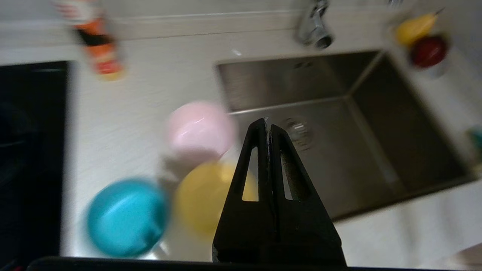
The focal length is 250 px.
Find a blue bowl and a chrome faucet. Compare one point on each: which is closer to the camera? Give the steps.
Blue bowl: at (128, 215), depth: about 37.2 cm
Chrome faucet: at (313, 34), depth: about 57.6 cm
Comparison: 37.2 < 57.6
Answer: blue bowl
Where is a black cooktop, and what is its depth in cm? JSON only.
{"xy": [34, 82], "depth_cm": 46.4}
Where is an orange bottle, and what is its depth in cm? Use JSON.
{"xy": [83, 11], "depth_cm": 36.6}
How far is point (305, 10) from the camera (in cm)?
63.6
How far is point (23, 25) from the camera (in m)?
0.49
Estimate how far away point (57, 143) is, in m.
0.41
